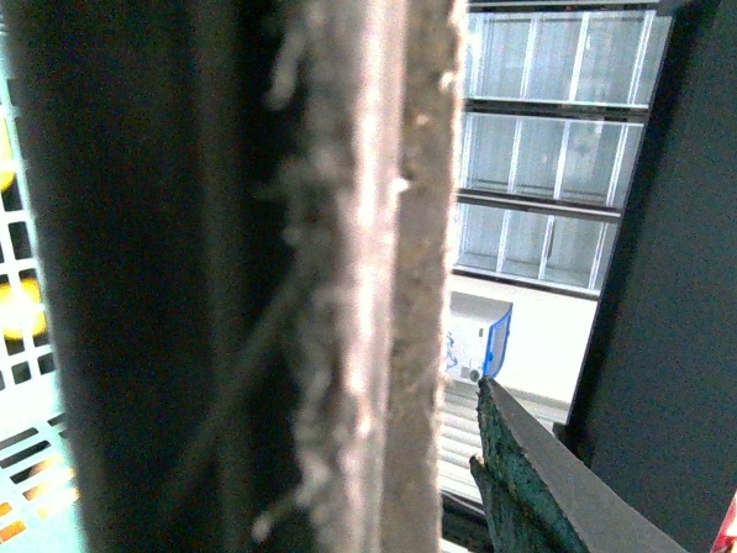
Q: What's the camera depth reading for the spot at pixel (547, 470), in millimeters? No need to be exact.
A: 71
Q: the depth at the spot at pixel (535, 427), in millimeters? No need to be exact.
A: 81
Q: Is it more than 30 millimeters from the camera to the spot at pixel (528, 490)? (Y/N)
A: Y
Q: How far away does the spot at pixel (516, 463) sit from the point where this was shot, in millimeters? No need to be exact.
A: 77
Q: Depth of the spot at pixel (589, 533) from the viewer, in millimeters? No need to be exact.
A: 60
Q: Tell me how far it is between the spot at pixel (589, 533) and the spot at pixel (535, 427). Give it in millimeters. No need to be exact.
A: 22
